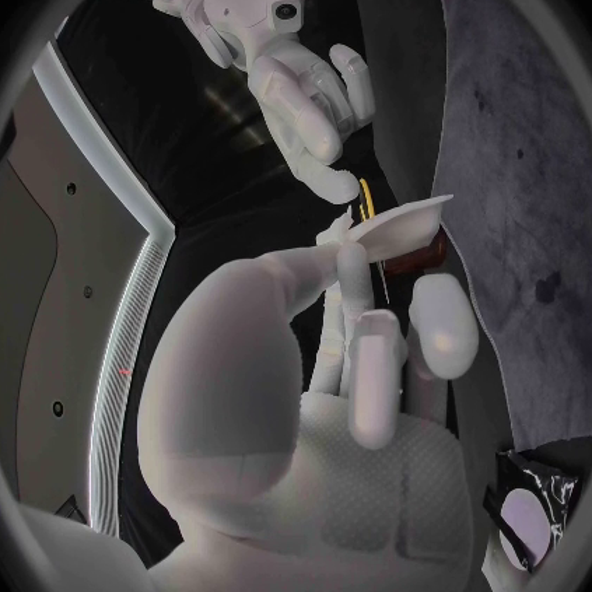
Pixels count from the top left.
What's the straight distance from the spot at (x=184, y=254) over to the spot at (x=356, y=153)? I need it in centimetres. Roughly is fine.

About 131 centimetres

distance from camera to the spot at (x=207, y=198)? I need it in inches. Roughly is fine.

About 51 inches

